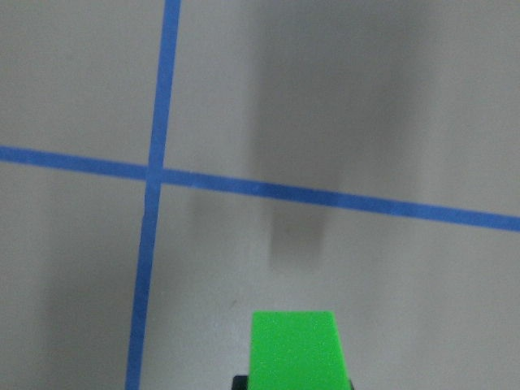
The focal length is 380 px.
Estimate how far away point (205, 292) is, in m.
0.262
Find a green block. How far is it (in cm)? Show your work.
Position in the image: (296, 355)
Edges: (251, 350), (341, 350)
Size in pixels = 341 - 251 = 90 px
True size ≈ 3.2 cm
Depth = focal length * true size / size in pixels = 380 * 3.2 / 90 = 13.5 cm
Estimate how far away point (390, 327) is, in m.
0.264
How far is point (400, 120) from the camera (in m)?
0.255
